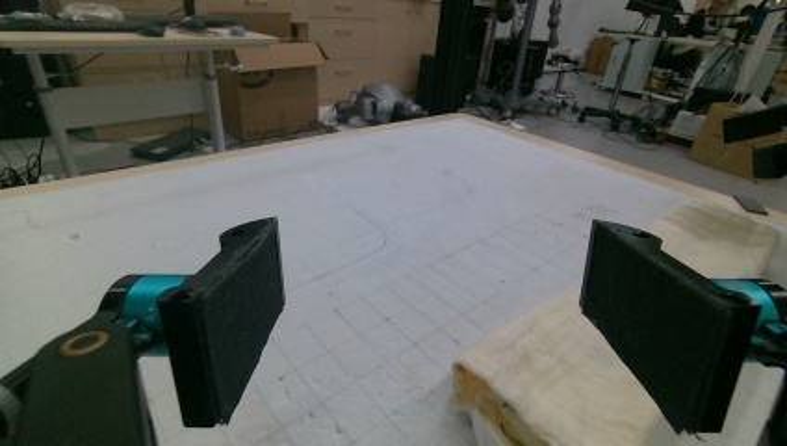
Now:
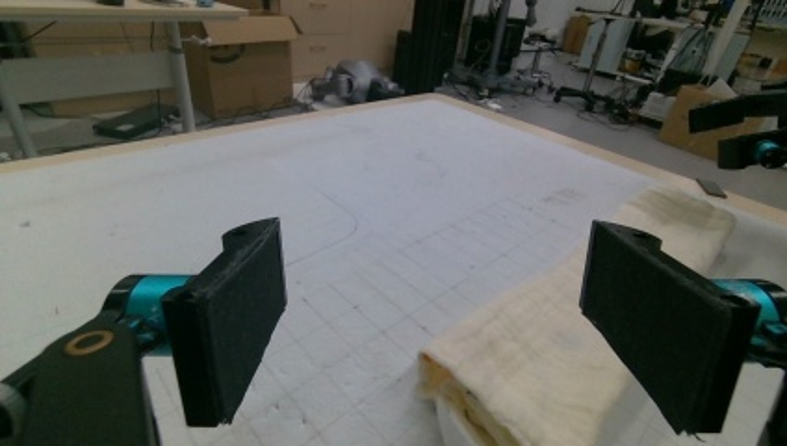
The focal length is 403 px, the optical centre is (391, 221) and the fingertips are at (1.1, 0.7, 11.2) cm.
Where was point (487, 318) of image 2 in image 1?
[520, 331]
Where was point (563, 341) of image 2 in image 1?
[600, 355]
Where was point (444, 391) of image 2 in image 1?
[479, 403]
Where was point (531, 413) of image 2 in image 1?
[571, 428]
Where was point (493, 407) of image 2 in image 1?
[531, 419]
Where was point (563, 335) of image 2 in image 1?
[600, 350]
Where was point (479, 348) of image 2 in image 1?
[514, 360]
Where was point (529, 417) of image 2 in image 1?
[569, 431]
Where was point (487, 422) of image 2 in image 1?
[525, 436]
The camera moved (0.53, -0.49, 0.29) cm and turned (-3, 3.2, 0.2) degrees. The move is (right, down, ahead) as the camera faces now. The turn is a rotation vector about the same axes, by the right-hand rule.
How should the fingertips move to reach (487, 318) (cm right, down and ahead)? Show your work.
Match in image 1: (520, 331)
Lens distortion: small
With the camera's turn undone = (520, 331) rotated by (3, -3.2, -0.2) degrees = (494, 307)
Shift in y = 307 − 318 = -11 px
Pixels from centre = 307 − 221 = 86 px
Depth = (focal length × move down − pixels from centre × move ahead) / shift = (403 × (-0.49) − 86 × 0.29) / (-11) = (-197.47 − 24.94) / (-11) = -222.41 / (-11) = 20.2 cm
Right of the camera = (x − centre x) × depth / focal length = (487 − 391) × 20.2 / 403 = 4.8 cm
Down from the camera = (y − centre y) × depth / focal length = (318 − 221) × 20.2 / 403 = 4.9 cm
From the fingertips = (right, down, depth) − fingertips = (4.8, 4.9, 20.2) − (1.1, 0.7, 11.2) = (3.7, 4.2, 9.0) cm
Between the fingers? no
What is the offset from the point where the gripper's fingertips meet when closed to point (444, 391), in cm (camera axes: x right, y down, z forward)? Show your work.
Match in image 1: (479, 403)
Lens distortion: small
With the camera's turn undone = (479, 403) rotated by (3, -3.2, -0.2) degrees = (455, 376)
Shift in y = 376 − 391 = -15 px
Pixels from centre = 376 − 221 = 155 px
Depth = (focal length × move down − pixels from centre × move ahead) / shift = (403 × (-0.49) − 155 × 0.29) / (-15) = (-197.47 − 44.95) / (-15) = -242.42 / (-15) = 16.2 cm
Right of the camera = (x − centre x) × depth / focal length = (444 − 391) × 16.2 / 403 = 2.1 cm
Down from the camera = (y − centre y) × depth / focal length = (391 − 221) × 16.2 / 403 = 6.8 cm
From the fingertips = (right, down, depth) − fingertips = (2.1, 6.8, 16.2) − (1.1, 0.7, 11.2) = (1.0, 6.1, 5.0) cm
Between the fingers? no
